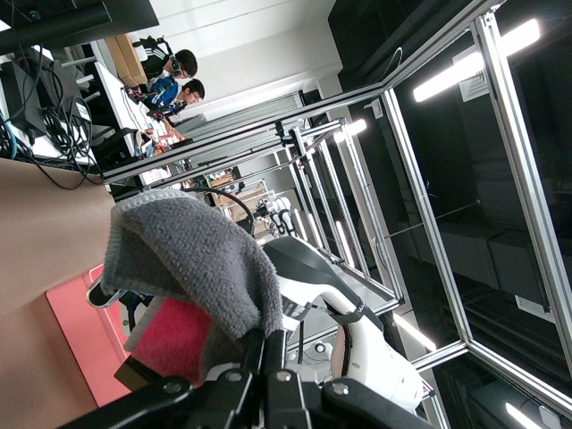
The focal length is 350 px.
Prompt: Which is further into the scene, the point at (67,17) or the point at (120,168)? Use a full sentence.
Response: Comparing the point at (67,17) with the point at (120,168), the object at greater depth is the point at (120,168).

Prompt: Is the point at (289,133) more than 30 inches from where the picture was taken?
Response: Yes

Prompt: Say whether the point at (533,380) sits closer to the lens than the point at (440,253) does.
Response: Yes

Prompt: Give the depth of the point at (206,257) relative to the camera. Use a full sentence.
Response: The range from the camera to the point at (206,257) is 6.0 inches.

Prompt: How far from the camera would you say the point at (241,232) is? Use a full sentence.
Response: The distance from the camera to the point at (241,232) comes out to 6.6 inches.

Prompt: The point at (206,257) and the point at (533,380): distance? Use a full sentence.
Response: Taking depth into account, the point at (206,257) and the point at (533,380) are 53.6 inches apart.

